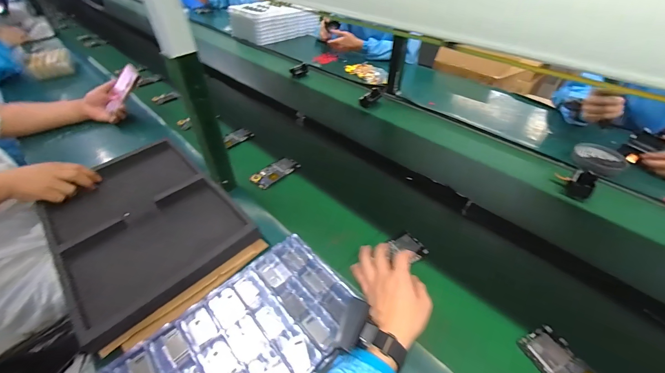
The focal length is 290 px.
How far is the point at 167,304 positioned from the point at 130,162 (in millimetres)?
441

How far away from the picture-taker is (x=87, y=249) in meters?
0.553

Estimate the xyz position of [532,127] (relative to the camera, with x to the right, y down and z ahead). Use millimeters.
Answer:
(674, -200, 971)

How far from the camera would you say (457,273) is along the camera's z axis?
61.7 centimetres

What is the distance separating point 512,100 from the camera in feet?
3.283

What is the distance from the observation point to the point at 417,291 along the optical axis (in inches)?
16.88

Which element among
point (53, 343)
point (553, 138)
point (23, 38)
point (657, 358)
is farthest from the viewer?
point (23, 38)

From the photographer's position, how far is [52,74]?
115.8 centimetres

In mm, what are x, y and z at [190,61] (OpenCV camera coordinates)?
(-232, -204, 469)

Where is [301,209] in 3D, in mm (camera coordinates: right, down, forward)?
(-69, 53, 648)

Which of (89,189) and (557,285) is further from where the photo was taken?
(89,189)

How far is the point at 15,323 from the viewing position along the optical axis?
2.338ft

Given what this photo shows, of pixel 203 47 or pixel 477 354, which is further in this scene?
pixel 203 47

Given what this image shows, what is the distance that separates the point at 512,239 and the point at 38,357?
1.072 m

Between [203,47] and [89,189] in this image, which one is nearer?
[89,189]

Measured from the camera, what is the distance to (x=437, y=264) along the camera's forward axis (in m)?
0.634

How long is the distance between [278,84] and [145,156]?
0.699m

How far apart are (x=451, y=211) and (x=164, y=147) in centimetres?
75.7

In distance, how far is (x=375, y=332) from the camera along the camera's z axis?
38.2 cm

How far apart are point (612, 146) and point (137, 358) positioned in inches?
47.23

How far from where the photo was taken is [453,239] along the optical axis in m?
0.636

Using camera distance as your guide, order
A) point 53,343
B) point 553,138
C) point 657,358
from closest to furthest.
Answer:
point 657,358 → point 53,343 → point 553,138

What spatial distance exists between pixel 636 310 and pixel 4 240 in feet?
4.317
